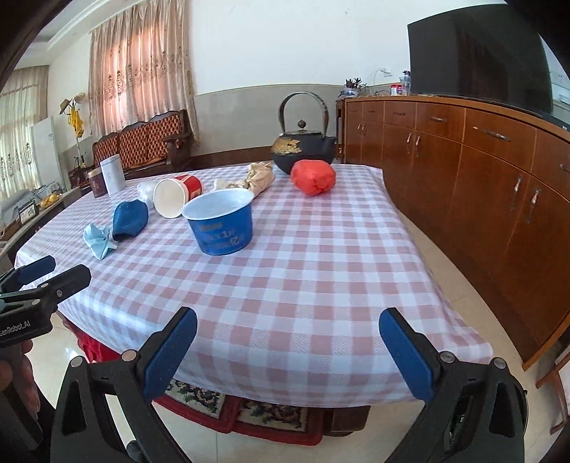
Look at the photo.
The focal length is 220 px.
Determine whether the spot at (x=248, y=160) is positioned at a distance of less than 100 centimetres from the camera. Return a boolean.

False

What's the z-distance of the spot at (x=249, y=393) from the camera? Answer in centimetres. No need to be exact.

Approx. 16 centimetres

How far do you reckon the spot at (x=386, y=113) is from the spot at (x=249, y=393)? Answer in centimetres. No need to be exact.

Approx. 162 centimetres

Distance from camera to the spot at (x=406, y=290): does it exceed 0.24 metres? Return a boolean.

False

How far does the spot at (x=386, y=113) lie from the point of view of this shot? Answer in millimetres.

Approx. 1183 millimetres

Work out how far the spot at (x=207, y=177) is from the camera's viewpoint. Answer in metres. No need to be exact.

Approx. 0.53 metres

